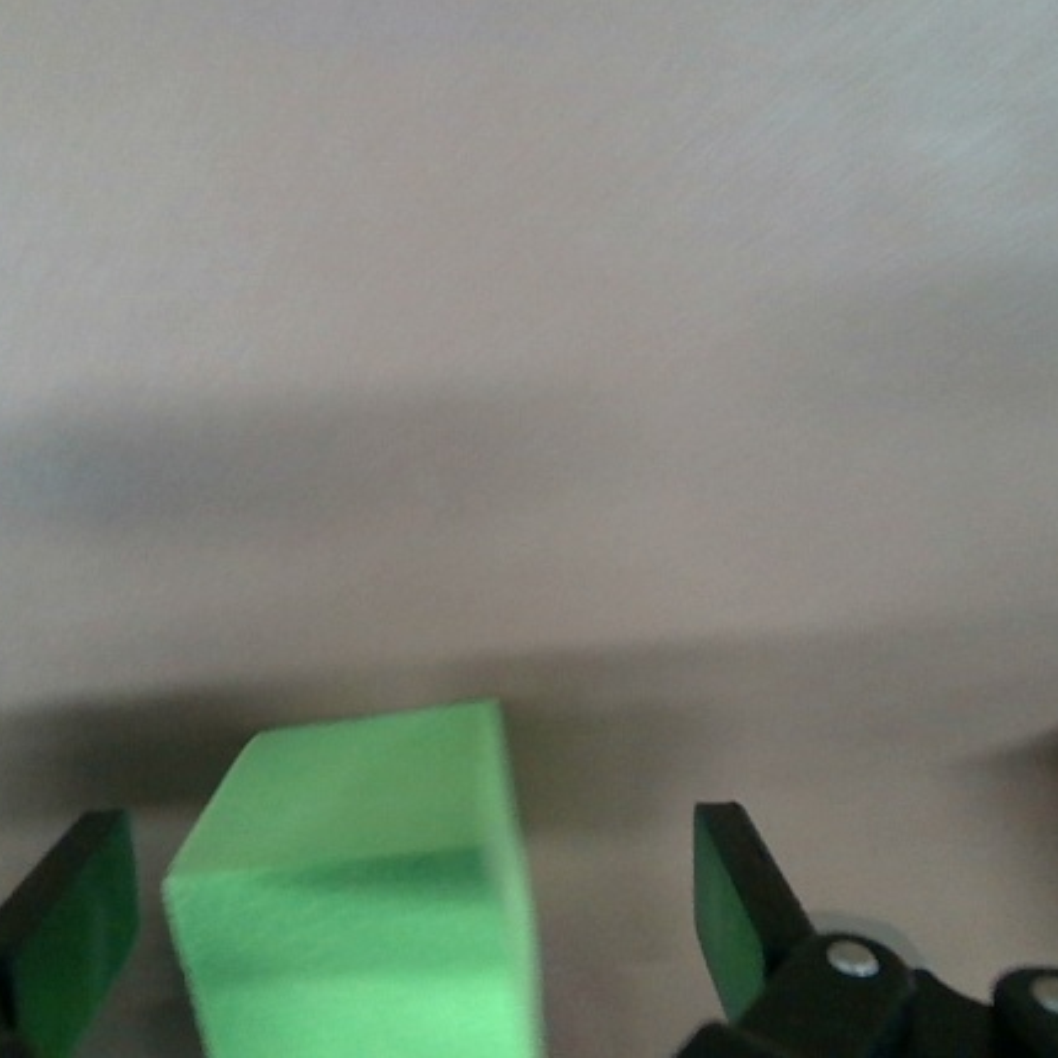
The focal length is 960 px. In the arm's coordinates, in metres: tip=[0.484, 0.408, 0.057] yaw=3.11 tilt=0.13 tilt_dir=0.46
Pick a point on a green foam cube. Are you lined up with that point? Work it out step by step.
Green foam cube: at (360, 911)
Where the gripper would land: (424, 797)
Error right in the image ~ -0.010 m
Error up in the image ~ -0.015 m
Image right, in the arm's axes = (cos(yaw), sin(yaw)) = (cos(3.11), sin(3.11)) = (-1.000, 0.032)
Image up, in the arm's axes = (-sin(yaw), cos(yaw)) = (-0.032, -1.000)
Move = error right * image right + error up * image up = -0.010 * (-1.000, 0.032) + (-0.015) * (-0.032, -1.000) = (0.010, 0.015) m
New position = tip + move = (0.484, 0.408) + (0.010, 0.015) = (0.494, 0.423) m
Distance to move = sqrt(0.010**2 + 0.015**2) = 0.018 m
Lined up (within 0.02 m)? 0.018 < 0.02, so yes
